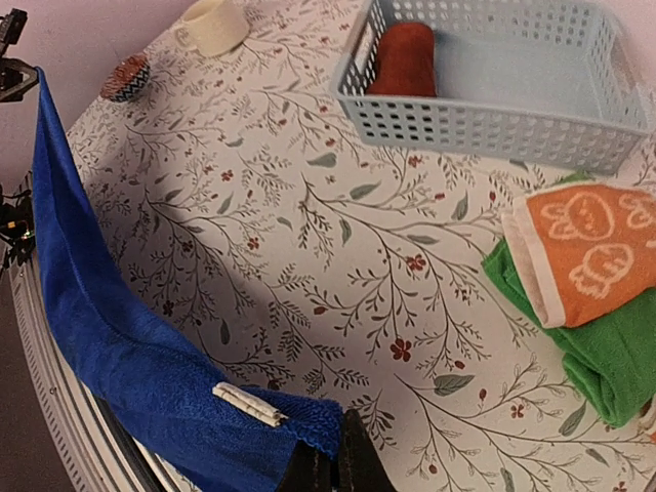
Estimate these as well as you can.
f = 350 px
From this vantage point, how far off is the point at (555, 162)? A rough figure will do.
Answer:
Looks like 28 cm.
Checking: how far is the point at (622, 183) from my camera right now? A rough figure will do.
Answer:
The camera is 26 cm from the point at (622, 183).
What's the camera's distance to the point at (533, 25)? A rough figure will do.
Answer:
Its depth is about 32 cm.
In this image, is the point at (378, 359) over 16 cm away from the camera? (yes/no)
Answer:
yes
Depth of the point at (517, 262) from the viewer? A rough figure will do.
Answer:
It's about 25 cm away.
